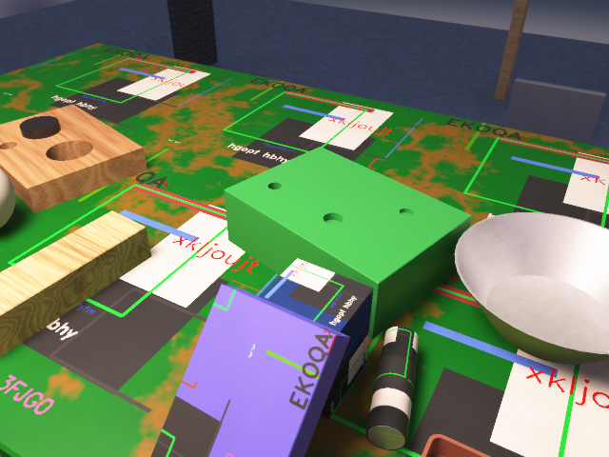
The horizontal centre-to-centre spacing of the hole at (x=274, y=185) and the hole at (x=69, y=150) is 0.219 m.
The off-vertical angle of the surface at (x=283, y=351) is 44 deg.
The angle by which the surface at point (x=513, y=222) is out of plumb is 34 deg.
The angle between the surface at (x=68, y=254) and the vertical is 90 deg.
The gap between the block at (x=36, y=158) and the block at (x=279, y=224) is 0.144 m.
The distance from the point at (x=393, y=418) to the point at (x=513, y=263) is 0.173 m.
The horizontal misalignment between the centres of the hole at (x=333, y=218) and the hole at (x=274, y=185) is 0.060 m.
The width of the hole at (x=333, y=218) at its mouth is 0.014 m.
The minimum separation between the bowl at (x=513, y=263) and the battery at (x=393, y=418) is 0.040 m.
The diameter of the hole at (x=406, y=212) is 0.010 m.
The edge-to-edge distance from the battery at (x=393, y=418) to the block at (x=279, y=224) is 0.009 m.
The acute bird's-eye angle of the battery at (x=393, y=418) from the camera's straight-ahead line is 15 deg.
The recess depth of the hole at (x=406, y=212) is 0.003 m.
